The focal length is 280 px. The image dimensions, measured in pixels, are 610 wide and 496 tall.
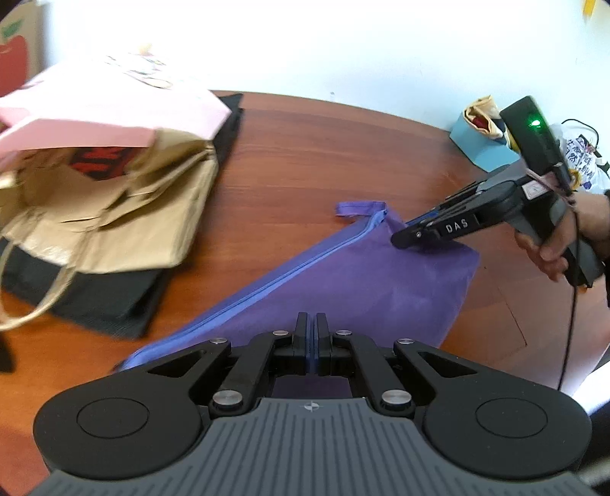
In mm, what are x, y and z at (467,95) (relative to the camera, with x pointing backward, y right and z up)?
(-598, 398, 392)

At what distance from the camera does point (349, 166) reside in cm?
39.6

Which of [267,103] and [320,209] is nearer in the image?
[320,209]

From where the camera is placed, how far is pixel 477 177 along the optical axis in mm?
528

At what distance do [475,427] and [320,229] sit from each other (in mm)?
257

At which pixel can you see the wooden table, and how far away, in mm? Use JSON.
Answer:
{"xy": [324, 152], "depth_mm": 408}

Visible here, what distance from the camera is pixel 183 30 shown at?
0.392 m

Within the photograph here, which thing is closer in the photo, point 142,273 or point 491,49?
point 142,273

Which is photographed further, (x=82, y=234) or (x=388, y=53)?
(x=388, y=53)

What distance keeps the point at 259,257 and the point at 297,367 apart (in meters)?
0.163

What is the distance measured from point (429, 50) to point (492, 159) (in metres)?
0.286

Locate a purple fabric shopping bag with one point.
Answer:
[343,289]

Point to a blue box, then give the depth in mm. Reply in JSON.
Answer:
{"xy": [484, 147], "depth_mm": 537}

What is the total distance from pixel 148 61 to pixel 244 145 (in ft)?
0.601

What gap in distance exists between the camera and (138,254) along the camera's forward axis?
17.9cm

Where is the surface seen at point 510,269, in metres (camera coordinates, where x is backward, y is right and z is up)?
(-0.344, 0.281, -0.031)

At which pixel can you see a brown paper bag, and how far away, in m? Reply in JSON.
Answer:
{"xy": [126, 221], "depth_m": 0.204}

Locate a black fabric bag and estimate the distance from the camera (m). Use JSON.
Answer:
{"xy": [106, 301], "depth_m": 0.155}

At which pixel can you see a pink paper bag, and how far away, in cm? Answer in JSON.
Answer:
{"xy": [114, 111], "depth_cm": 15.9}

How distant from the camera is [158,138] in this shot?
0.557 feet

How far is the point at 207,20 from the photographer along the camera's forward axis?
1.286 feet

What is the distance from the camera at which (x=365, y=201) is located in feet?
1.083

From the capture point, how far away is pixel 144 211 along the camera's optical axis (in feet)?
0.669
